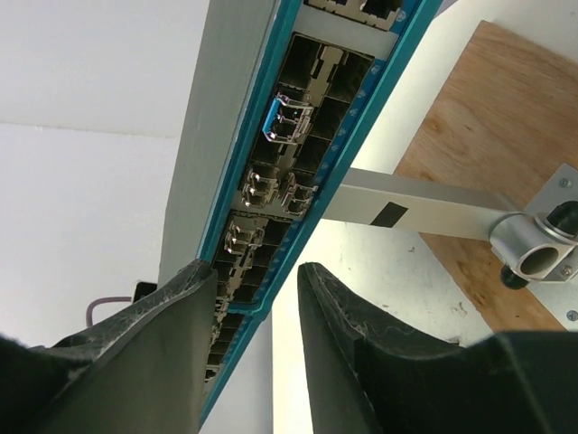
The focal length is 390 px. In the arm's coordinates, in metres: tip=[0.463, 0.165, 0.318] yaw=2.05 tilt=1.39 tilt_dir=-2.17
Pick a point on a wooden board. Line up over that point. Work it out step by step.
Wooden board: pixel (528, 113)
Spot straight below the gripper: right of the picture
Gap right in the picture ≈ -0.077 m
Gap up in the picture ≈ 0.144 m
Picture right, in the arm's axes = (cos(yaw), sin(yaw)) = (cos(2.05), sin(2.05)) = (-0.461, 0.887)
Picture up, in the arm's axes = (-sin(yaw), cos(yaw)) = (-0.887, -0.461)
Move = gap right × picture right + gap up × picture up = -0.077 × (-0.461, 0.887) + 0.144 × (-0.887, -0.461) = (-0.092, -0.135) m
Target = tip + move = (0.463, 0.165) + (-0.092, -0.135) = (0.371, 0.030) m
Distance to move = √((-0.092)² + (-0.135)²) = 0.163 m
Lined up before moving (within 0.02 m)? 0.163 ≥ 0.02, so no
